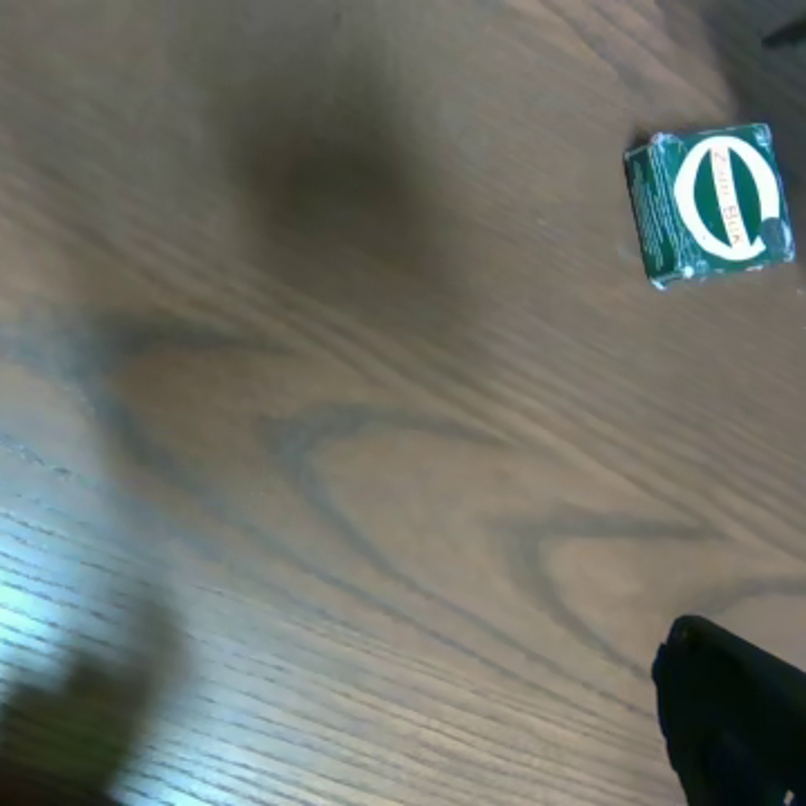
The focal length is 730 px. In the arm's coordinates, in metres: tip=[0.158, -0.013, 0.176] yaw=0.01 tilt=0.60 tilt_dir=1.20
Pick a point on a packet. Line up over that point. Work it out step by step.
Packet: at (710, 207)
Spot straight below the gripper: (174, 537)
Error right in the image ≈ 0.226 m
Error up in the image ≈ 0.142 m
Image right, in the arm's axes = (cos(yaw), sin(yaw)) = (cos(0.01), sin(0.01)) = (1.000, 0.010)
Image up, in the arm's axes = (-sin(yaw), cos(yaw)) = (-0.010, 1.000)
Move = error right × image right + error up × image up = 0.226 × (1.000, 0.010) + 0.142 × (-0.010, 1.000) = (0.225, 0.144) m
Goal = tip + move = (0.158, -0.013) + (0.225, 0.144) = (0.383, 0.131) m
Length of the move = √(0.225² + 0.144²) = 0.267 m
Lined up before the move (within 0.02 m)? 0.267 ≥ 0.02, so no
